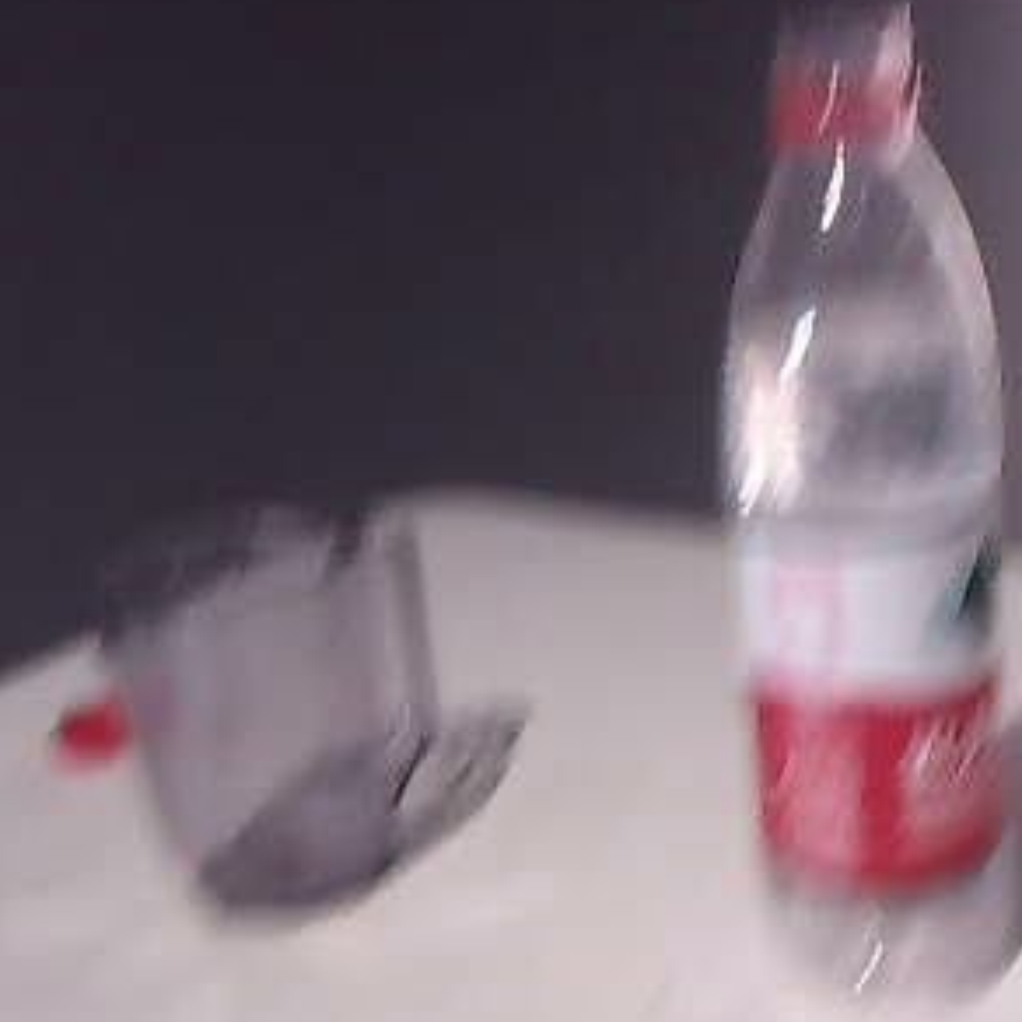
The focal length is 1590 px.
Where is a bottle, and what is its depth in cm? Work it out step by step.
Pixel: (866, 369)
Endpoints: (730, 504), (1000, 498)
Size in pixels = √((1000 − 730)² + (504 − 498)²) = 270 px
Real size ≈ 6.3 cm
Distance = focal length × real size / size in pixels = 1590 × 6.3 / 270 = 37.1 cm
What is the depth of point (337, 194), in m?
1.452
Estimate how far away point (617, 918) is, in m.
0.469
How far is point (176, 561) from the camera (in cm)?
49.4
